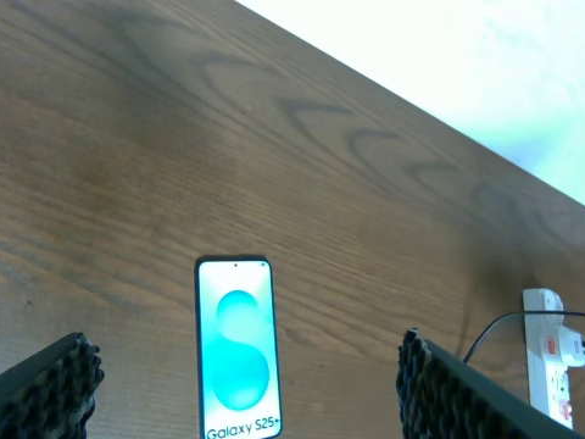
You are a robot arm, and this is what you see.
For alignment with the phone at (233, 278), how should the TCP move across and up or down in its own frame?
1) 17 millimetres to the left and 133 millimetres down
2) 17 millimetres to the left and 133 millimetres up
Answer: 1
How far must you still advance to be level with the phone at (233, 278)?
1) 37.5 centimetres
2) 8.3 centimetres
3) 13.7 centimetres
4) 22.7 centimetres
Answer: 4
